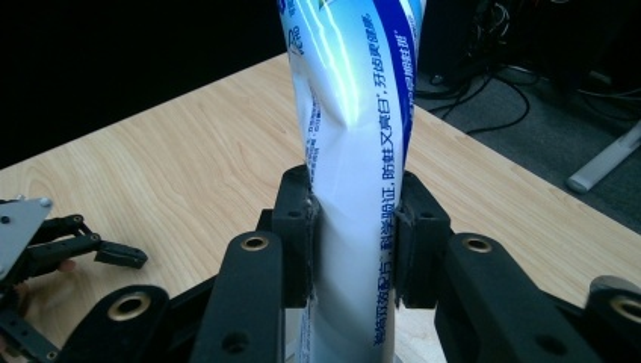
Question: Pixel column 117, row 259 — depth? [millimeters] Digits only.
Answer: 294

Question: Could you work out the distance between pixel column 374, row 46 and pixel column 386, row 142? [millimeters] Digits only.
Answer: 24

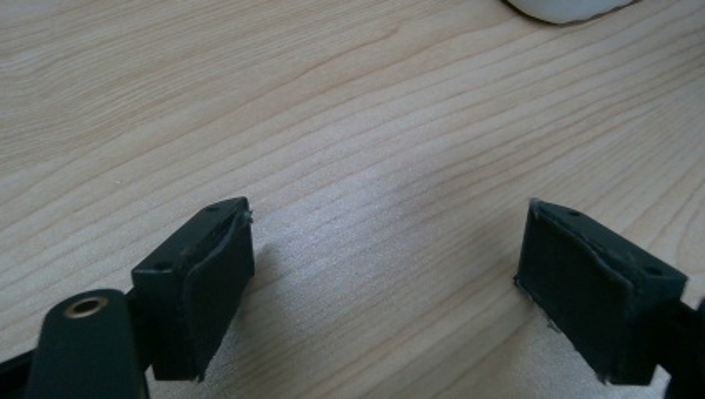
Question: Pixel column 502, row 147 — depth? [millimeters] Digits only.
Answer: 123

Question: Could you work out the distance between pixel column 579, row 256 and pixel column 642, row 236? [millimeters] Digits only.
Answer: 61

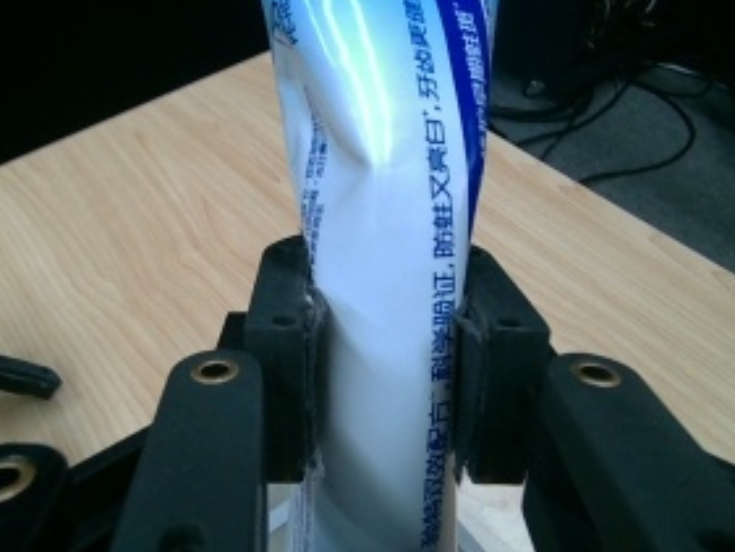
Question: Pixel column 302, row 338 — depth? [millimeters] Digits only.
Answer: 79

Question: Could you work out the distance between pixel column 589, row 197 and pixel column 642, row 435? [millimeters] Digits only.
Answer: 415

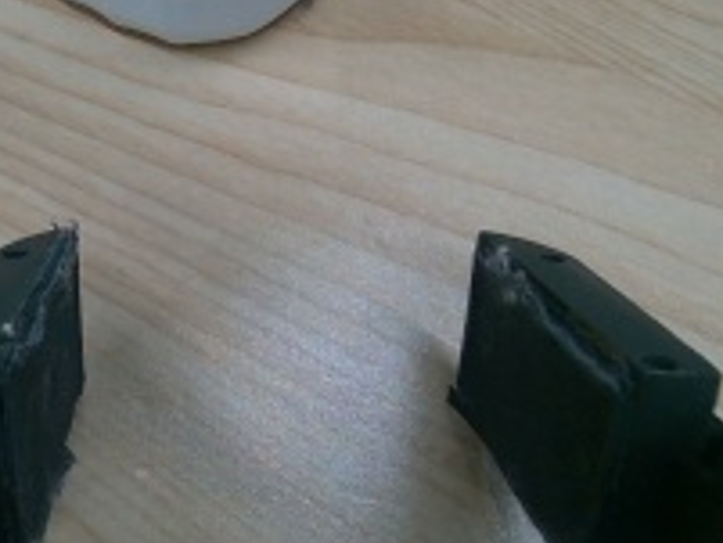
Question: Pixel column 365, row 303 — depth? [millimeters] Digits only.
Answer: 116

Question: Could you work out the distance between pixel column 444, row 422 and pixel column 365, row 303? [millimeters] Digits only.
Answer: 20

